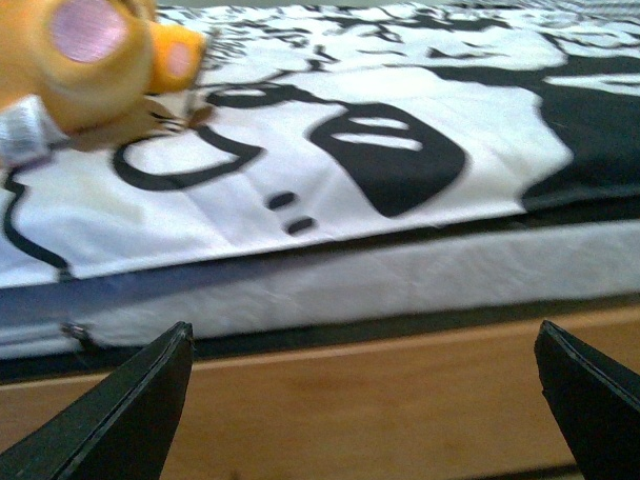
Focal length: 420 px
What distance separates the spot at column 236, row 216 from the camera (cm)? Digits only.
=> 22.2
distance camera the spot at column 238, row 137
Give it in cm. Digits only.
=> 25.0
Is distance camera to the spot at column 406, row 131 smaller than 20 cm?
=> No
Find the depth of the spot at column 579, row 171. Give it in cm. Digits only.
=> 23.2
If I'm looking through this camera, how far away is the spot at column 379, row 138 (cm)? Digits only.
=> 24.7
